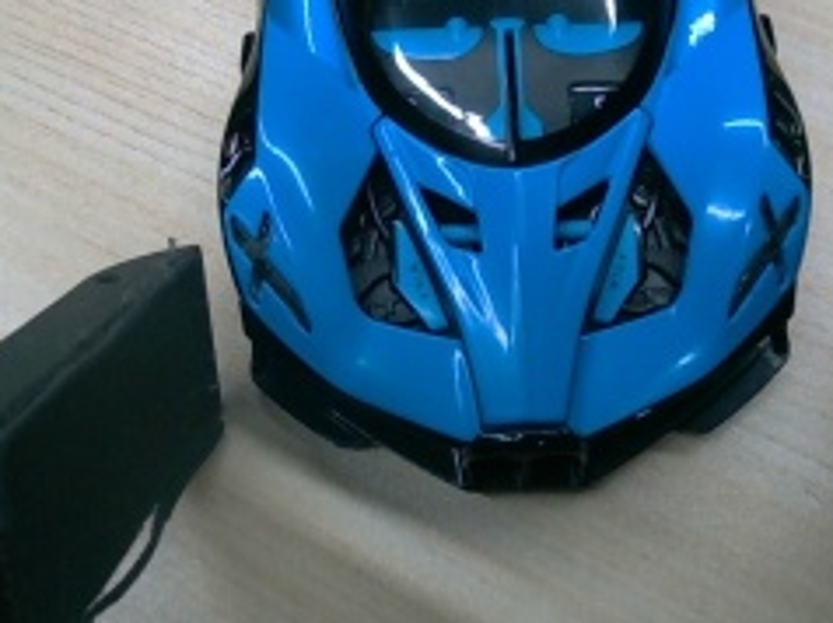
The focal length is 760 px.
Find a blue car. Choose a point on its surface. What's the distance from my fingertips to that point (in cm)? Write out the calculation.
Where the fingertips would meet: at (566, 268), depth ≈ 11.2 cm
Blue car: at (516, 173), depth ≈ 8.6 cm
Forward = object depth − fingertip depth = 8.6 − 11.2 = -2.6 cm
Right of the fingertips ≈ -0.8 cm
Down from the fingertips ≈ -1.2 cm
Total distance = √(forward² + right² + down²) = √((-2.6)² + (-0.8)² + (-1.2)²) = 3.0 cm
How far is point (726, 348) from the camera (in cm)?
8.2
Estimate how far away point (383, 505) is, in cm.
9.2
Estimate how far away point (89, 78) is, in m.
0.122
